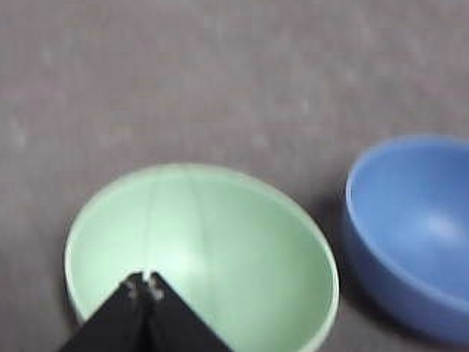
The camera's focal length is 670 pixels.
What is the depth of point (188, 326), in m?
0.106
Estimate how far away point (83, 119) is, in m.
0.575
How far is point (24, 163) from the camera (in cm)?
53.0
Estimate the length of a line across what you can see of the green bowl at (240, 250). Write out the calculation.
Actual size ≈ 14.9 cm
Edges: (76, 220), (336, 300)
Size in pixels = sqrt((336 - 76)^2 + (300 - 220)^2) = 272 px
